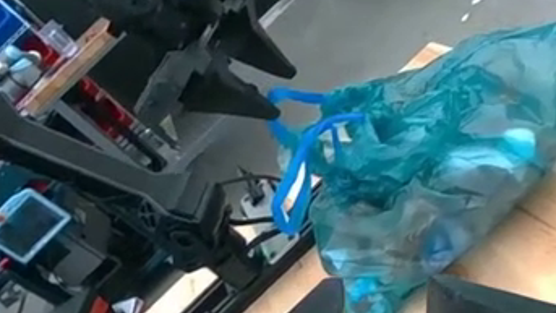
[request] Is the gripper more to the left than the translucent sky-blue plastic bag seen at (435,143) is?
[reply] Yes
[request] Still short of the translucent sky-blue plastic bag seen at (435,143) after the jaws advance 0.8 metres straight ahead?
[reply] No
